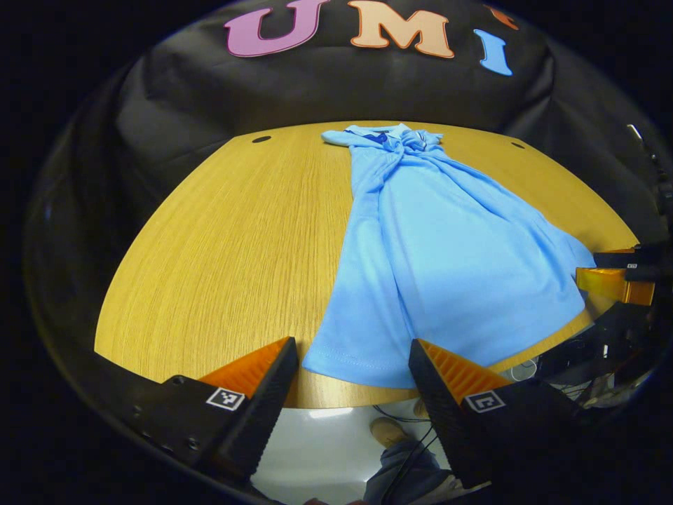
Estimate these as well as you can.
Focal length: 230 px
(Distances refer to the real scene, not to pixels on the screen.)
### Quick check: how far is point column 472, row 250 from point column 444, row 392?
15.2 cm.

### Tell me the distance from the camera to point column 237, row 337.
14.4 cm.

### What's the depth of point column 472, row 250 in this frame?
18.0 cm.

